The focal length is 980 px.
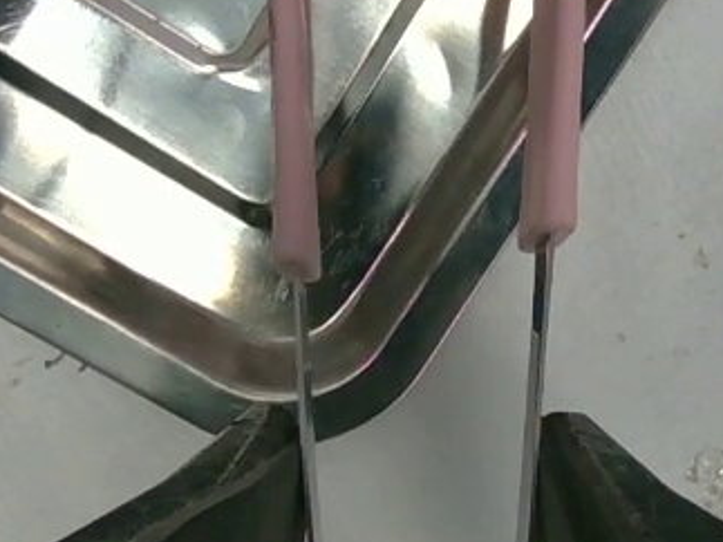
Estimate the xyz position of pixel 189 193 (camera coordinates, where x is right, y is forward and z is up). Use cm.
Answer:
(-3.6, 21.2, 1.6)

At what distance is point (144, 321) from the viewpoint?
0.702ft

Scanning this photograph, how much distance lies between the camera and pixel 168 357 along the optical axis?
213 millimetres

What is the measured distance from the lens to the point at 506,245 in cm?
21.4

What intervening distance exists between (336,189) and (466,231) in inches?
1.16

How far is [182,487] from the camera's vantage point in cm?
10.6

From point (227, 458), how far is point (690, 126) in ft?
0.455

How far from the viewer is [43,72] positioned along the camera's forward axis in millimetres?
207

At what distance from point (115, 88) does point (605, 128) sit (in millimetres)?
104

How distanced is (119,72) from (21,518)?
0.104 m

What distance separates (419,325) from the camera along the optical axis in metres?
0.210

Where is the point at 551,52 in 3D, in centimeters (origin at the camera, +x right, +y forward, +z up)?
(2.6, 13.0, 2.9)

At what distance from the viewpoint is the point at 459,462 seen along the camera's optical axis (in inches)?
8.81

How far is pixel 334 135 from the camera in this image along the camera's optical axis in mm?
209

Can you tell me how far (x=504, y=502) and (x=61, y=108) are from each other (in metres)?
0.132

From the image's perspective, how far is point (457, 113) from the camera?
208mm

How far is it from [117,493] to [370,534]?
5.9 cm

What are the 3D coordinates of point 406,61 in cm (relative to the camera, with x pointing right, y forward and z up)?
(1.0, 20.6, 4.4)
